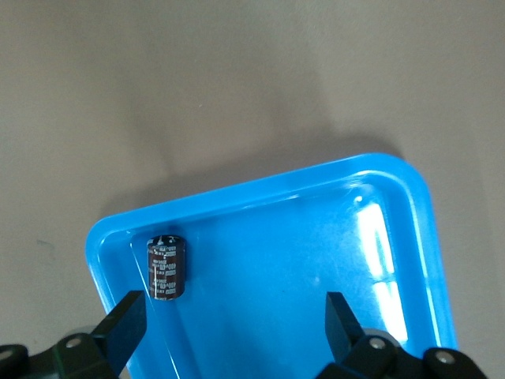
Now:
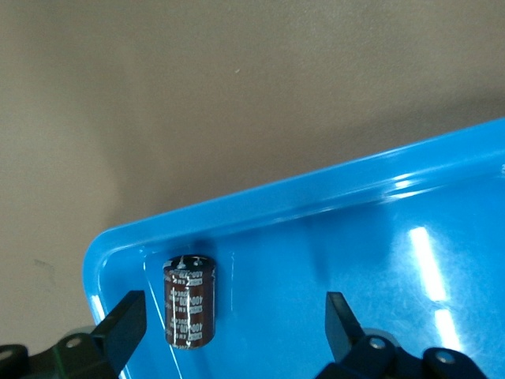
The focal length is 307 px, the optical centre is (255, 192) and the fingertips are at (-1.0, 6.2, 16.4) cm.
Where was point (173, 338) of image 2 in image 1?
[155, 292]
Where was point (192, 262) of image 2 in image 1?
[168, 240]
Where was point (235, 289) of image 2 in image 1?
[199, 258]
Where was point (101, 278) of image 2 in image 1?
[99, 253]
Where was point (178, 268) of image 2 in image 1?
[158, 244]
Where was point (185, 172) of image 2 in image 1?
[162, 176]
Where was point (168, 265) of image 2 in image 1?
[151, 242]
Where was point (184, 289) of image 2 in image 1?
[162, 258]
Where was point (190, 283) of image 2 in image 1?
[167, 255]
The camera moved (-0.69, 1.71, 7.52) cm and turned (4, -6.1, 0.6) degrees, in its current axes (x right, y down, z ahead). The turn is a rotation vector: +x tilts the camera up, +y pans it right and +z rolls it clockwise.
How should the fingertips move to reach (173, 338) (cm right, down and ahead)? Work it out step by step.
In image 1: (155, 292)
Lens distortion: small
Corrected for the turn = (155, 292) rotated by (-4, 6.1, -0.6) degrees = (189, 314)
Parallax in y = 314 − 338 = -24 px
Pixels from centre = 314 − 192 = 122 px
Depth = (focal length × move down − pixels from centre × move ahead) / parallax = (307 × 1.71 − 122 × 7.52) / (-24) = (524.97 − 917.44) / (-24) = -392.47 / (-24) = 16.4 cm
Right of the camera = (x − centre x) × depth / focal length = (173 − 255) × 16.4 / 307 = -4.4 cm
Down from the camera = (y − centre y) × depth / focal length = (338 − 192) × 16.4 / 307 = 7.8 cm
Offset = (right, down, depth) − fingertips = (-4.4, 7.8, 16.4) − (-1.0, 6.2, 16.4) = (-3.4, 1.6, 0.0) cm
Between the fingers? maybe
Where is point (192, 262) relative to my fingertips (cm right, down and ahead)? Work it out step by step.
In image 1: (168, 240)
Lens distortion: small, but the point shifts too little to triangulate reliably
Depth ≈ 17.9 cm
Right of the camera = (x − centre x) × depth / focal length = (192 − 255) × 17.9 / 307 = -3.7 cm
Down from the camera = (y − centre y) × depth / focal length = (262 − 192) × 17.9 / 307 = 4.1 cm
Offset = (right, down, depth) − fingertips = (-3.7, 4.1, 17.9) − (-1.0, 6.2, 16.4) = (-2.7, -2.1, 1.5) cm
Between the fingers? no
